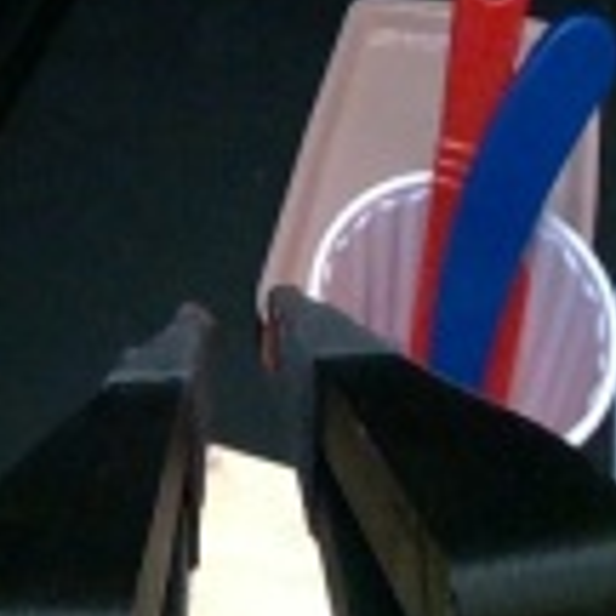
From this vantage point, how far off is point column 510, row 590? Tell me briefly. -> In this image, the depth of point column 510, row 590 is roughly 7.6 cm.
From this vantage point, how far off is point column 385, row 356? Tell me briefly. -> In this image, the depth of point column 385, row 356 is roughly 11.8 cm.
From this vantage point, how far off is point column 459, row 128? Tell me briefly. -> In this image, the depth of point column 459, row 128 is roughly 31.2 cm.
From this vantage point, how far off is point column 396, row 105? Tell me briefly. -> In this image, the depth of point column 396, row 105 is roughly 50.5 cm.
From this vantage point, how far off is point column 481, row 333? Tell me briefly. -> In this image, the depth of point column 481, row 333 is roughly 31.5 cm.
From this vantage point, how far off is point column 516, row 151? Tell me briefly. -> In this image, the depth of point column 516, row 151 is roughly 29.9 cm.
